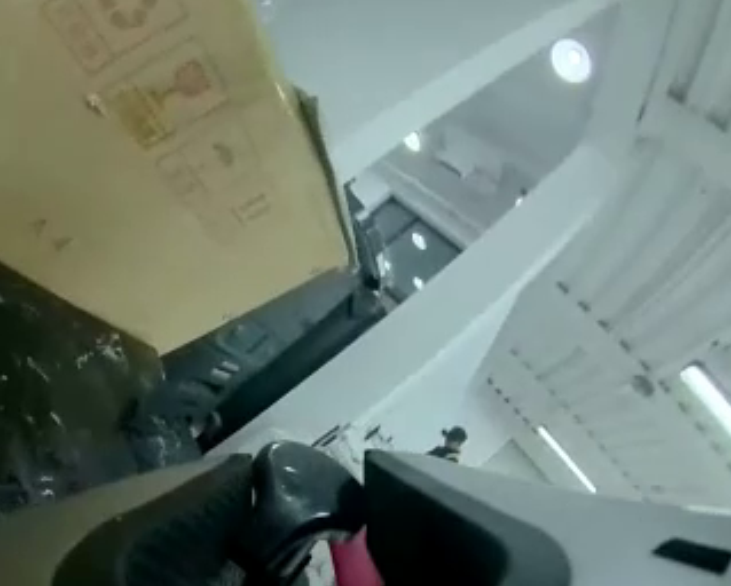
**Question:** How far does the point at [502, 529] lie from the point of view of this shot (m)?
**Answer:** The camera is 0.058 m from the point at [502, 529].

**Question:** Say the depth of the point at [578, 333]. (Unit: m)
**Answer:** Looks like 3.078 m.

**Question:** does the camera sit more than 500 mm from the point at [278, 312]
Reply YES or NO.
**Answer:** YES

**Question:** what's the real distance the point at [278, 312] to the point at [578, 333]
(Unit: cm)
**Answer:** About 309.9 cm.

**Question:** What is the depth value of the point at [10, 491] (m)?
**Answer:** I'd estimate 0.096 m.

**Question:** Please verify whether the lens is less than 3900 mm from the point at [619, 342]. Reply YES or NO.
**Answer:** YES

